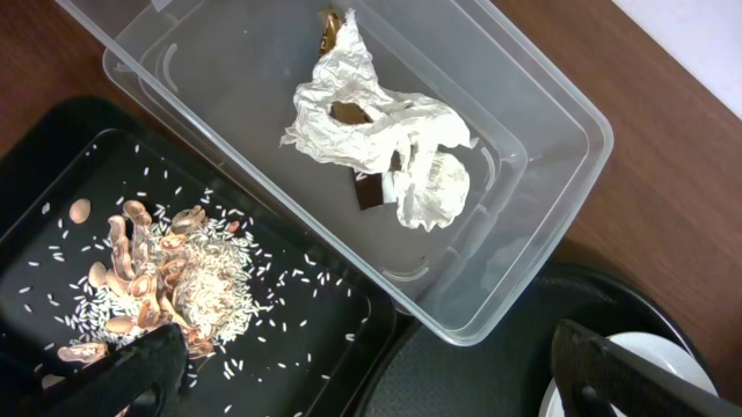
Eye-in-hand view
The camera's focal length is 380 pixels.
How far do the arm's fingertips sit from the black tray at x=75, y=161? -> Distance is 0.287 m.
